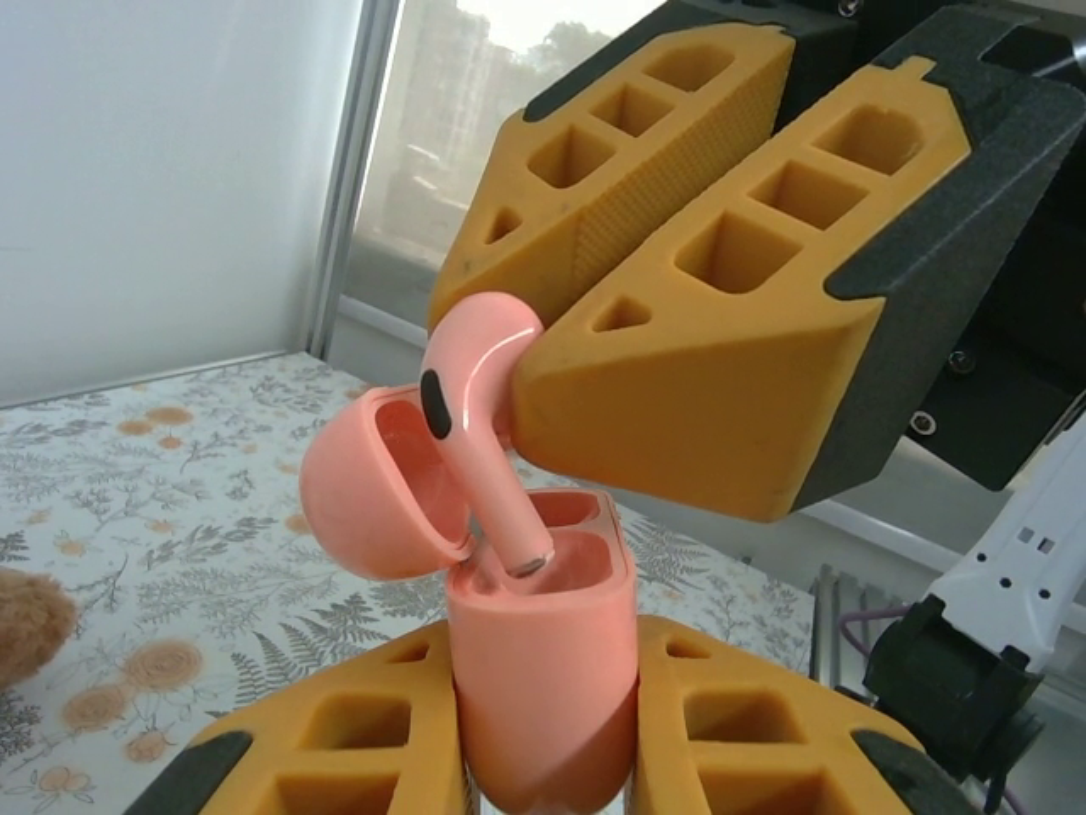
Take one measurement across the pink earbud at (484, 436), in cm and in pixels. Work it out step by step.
Actual span: about 2.7 cm
Edge pixels: (478, 294), (489, 535)
Span in the image = sqrt((489 - 478)^2 + (535 - 294)^2) = 241 px
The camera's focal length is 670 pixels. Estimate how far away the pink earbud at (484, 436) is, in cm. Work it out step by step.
Distance from the camera = focal length * actual span / span in the image = 670 * 2.7 / 241 = 7.5 cm
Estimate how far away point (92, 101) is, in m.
0.596
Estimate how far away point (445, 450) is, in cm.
7.0
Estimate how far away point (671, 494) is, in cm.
8.3
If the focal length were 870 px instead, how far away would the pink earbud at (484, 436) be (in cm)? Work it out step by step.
Distance from the camera = focal length * actual span / span in the image = 870 * 2.7 / 241 = 9.7 cm
